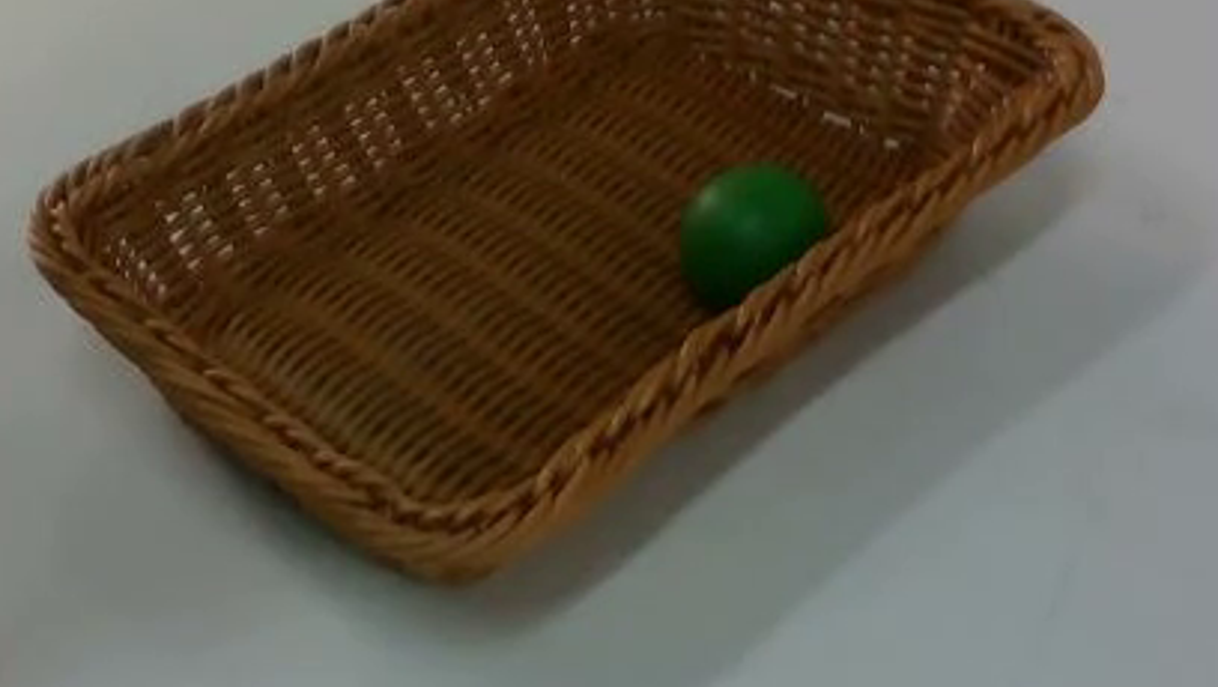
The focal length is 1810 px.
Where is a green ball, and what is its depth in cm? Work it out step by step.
Location: (753, 228)
Edge pixels: (681, 270), (809, 181)
Size in the image = sqrt((809 - 681)^2 + (270 - 181)^2) = 156 px
Real size: about 4.4 cm
Distance = focal length * real size / size in the image = 1810 * 4.4 / 156 = 51.1 cm
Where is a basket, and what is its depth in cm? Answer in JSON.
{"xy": [288, 446], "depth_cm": 47.1}
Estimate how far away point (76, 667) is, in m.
0.50
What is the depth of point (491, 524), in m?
0.46
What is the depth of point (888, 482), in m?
0.52
